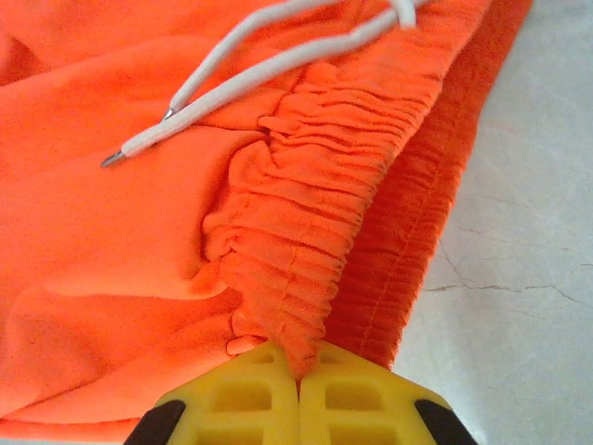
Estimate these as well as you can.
How far does the camera sit from point (573, 169)?

I'd say 157 millimetres.

How far does the camera sit from point (457, 408)?

I'd say 176 millimetres.

How far does the camera sit from point (454, 305)?

I'd say 176 millimetres.

How far does the camera sit from point (451, 362)?

I'd say 177 millimetres.

How far does the camera sit from point (534, 97)?

I'd say 161 millimetres.

How far does the camera sit from point (505, 35)?

I'd say 158 millimetres.

What depth does the camera see point (562, 126) at?

The camera is 158 millimetres from point (562, 126).

